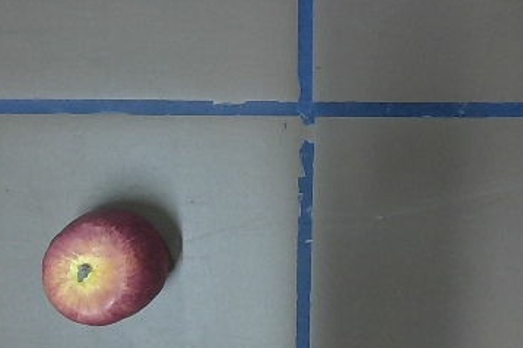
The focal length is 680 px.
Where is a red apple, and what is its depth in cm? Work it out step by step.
Location: (104, 268)
Opposite edges: (55, 309), (152, 226)
Span in the image = √((152 - 55)² + (309 - 226)²) = 128 px
Real span ≈ 8.1 cm
Depth = focal length × real span / span in the image = 680 × 8.1 / 128 = 43.0 cm
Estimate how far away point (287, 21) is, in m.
0.450
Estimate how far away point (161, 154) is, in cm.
46.9
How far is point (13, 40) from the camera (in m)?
0.458
